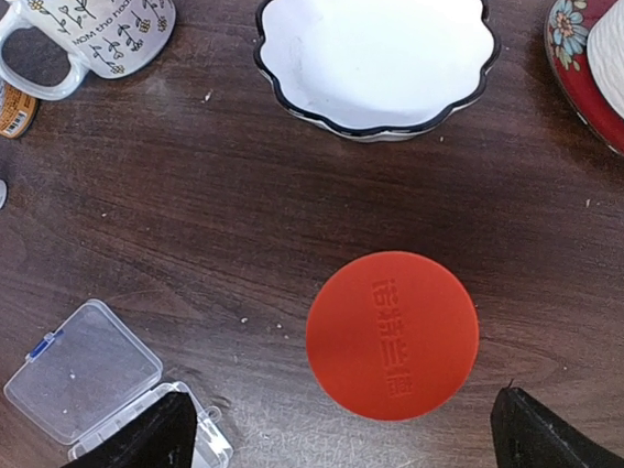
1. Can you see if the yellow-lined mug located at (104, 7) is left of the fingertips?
Yep
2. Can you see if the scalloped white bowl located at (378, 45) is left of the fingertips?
Nope
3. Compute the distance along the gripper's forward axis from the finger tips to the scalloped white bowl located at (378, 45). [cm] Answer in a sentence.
For the fingertips to be even with the scalloped white bowl located at (378, 45), the arm must advance 18.9 cm.
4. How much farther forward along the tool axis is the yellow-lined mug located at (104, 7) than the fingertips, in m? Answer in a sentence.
Looking down the gripper's axis, the fingertips are behind the yellow-lined mug located at (104, 7) by 0.154 m.
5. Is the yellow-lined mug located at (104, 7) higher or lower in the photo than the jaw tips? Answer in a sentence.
The yellow-lined mug located at (104, 7) is higher in the photo.
